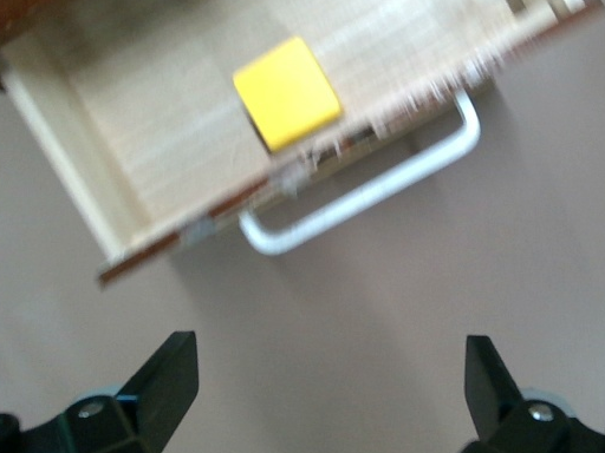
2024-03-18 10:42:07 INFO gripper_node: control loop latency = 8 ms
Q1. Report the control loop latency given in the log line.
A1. The control loop latency is 8 ms.

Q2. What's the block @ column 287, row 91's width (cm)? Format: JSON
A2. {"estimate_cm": 5.1}

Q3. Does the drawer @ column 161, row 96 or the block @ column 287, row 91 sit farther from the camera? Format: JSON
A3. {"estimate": "drawer"}

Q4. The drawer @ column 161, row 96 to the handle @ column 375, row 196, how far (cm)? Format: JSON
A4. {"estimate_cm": 16.7}

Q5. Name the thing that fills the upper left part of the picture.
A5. It is an open wooden drawer.

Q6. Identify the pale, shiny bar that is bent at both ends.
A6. It is a handle.

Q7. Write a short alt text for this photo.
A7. An open wooden drawer with a yellow block inside, seen from above with two black gripper fingers at the bottom of the view.

